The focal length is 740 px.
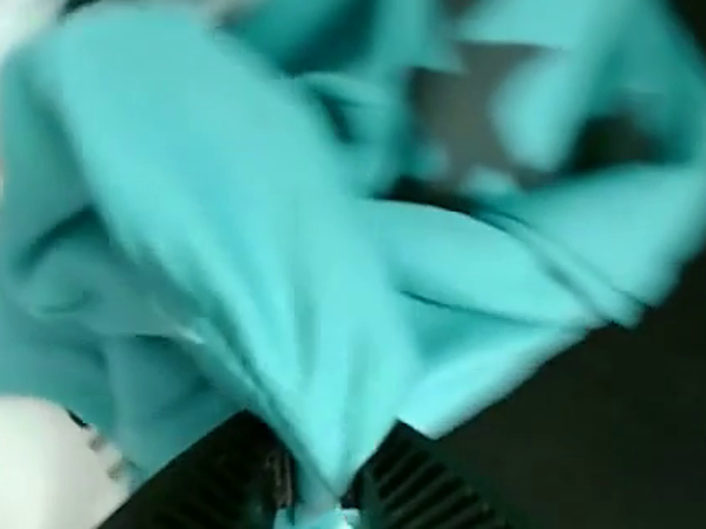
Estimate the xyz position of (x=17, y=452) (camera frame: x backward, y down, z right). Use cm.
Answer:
(-21.3, 5.3, -9.4)

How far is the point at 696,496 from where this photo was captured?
0.683 ft

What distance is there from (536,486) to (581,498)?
14 millimetres

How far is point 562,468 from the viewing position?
0.21 metres

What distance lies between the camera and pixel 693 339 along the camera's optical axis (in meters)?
0.20

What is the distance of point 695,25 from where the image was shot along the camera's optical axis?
19.6cm

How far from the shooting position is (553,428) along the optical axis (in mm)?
212

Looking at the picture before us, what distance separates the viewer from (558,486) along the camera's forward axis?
0.699ft

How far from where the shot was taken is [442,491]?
10.5 centimetres

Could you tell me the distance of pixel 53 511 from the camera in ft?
0.71

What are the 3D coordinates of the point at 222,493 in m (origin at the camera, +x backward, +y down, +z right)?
(-0.104, 0.032, -0.018)

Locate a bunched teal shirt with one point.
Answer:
(369, 252)
